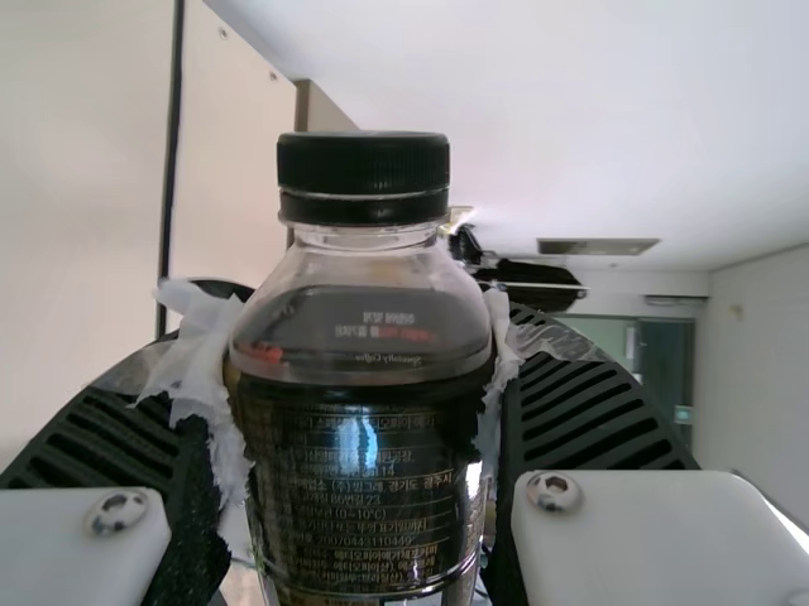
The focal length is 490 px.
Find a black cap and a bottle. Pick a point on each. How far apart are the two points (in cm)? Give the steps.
Black cap: pixel (360, 177), depth: about 9.4 cm
Bottle: pixel (358, 365), depth: about 8.9 cm
Gap in the image plane: about 3.5 cm
Depth gap = 9.4 - 8.9 = 0.5 cm
Distance = sqrt(gap in the image plane^2 + depth gap^2) = sqrt(3.5^2 + 0.5^2) = 3.5 cm
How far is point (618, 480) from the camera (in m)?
0.07
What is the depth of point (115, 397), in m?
0.09
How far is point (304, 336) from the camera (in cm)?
9.2
